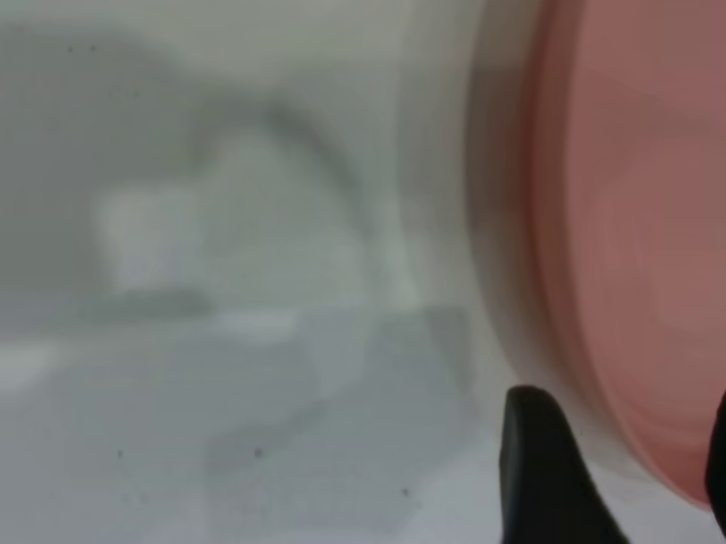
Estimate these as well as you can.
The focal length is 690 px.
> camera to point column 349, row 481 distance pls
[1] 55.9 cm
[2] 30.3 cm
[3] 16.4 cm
3
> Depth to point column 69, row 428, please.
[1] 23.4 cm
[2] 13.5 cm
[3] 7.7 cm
2
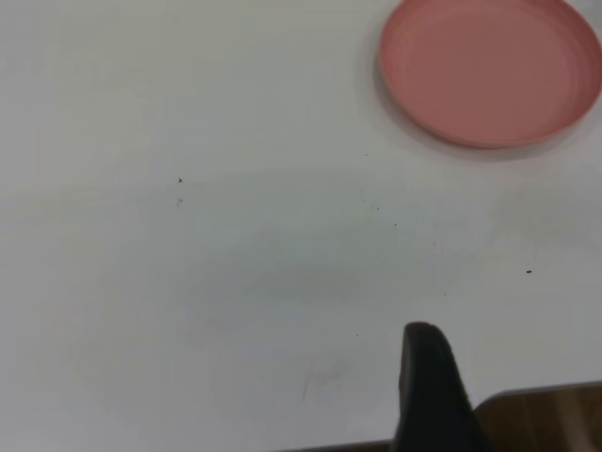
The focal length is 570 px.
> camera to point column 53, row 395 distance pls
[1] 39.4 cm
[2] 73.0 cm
1
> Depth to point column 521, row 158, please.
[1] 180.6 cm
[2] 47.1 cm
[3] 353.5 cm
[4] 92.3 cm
2
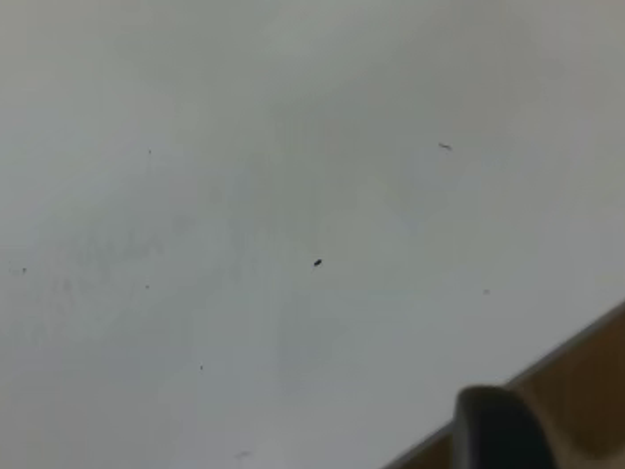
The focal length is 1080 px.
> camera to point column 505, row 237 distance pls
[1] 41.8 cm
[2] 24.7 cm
1
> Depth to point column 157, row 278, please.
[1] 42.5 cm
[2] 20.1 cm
1
